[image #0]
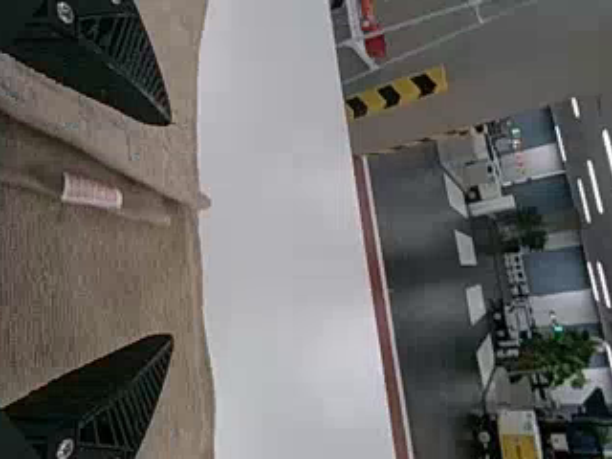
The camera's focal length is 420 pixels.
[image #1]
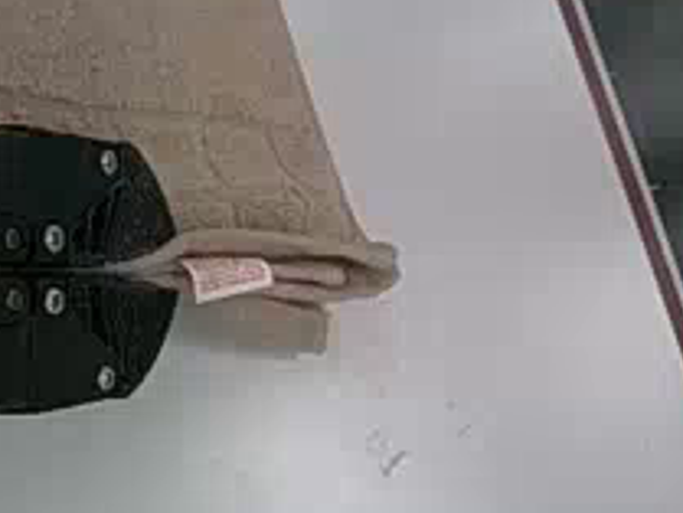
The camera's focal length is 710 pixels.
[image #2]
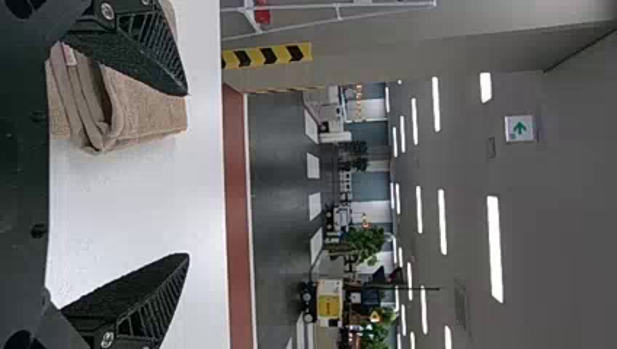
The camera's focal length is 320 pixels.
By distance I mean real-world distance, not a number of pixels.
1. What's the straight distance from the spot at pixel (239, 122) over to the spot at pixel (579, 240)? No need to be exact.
approximately 304 cm
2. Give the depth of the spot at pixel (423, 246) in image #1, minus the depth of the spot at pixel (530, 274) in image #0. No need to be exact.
-1208 cm
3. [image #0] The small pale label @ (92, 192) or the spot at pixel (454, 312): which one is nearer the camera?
the small pale label @ (92, 192)
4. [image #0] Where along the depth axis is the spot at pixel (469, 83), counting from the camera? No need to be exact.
approximately 205 cm
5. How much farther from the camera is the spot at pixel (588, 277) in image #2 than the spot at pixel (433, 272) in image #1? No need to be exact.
193 cm
